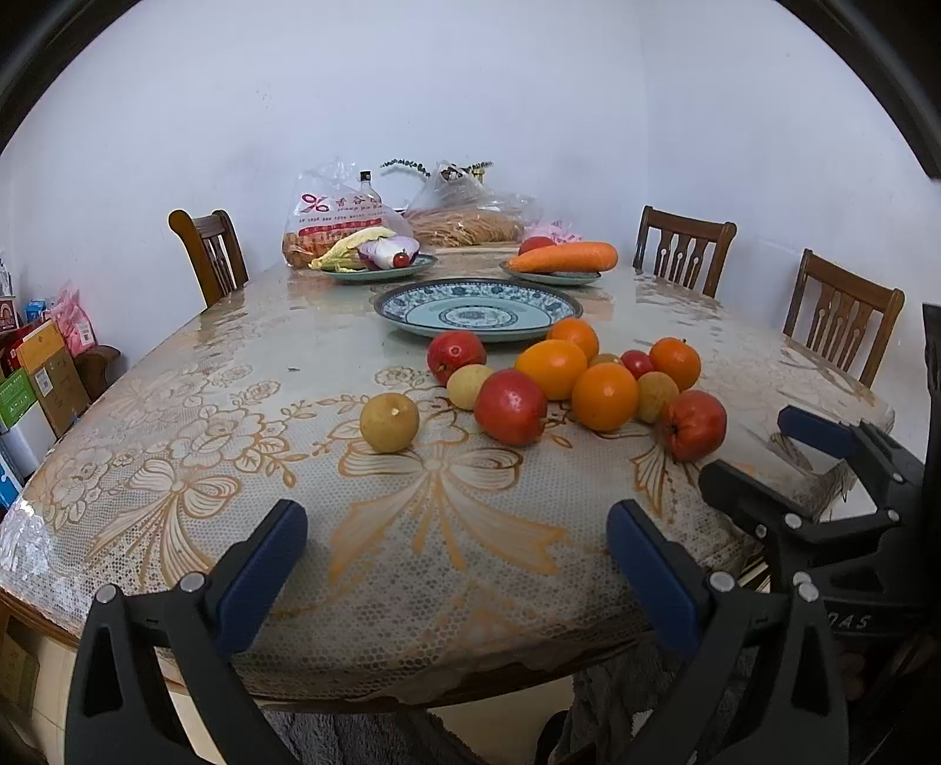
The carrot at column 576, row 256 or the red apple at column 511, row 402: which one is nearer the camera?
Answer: the red apple
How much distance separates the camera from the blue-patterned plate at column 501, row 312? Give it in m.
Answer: approx. 0.313 m
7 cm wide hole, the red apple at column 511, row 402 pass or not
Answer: yes
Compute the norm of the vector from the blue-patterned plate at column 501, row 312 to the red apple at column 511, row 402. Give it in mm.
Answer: approx. 191 mm
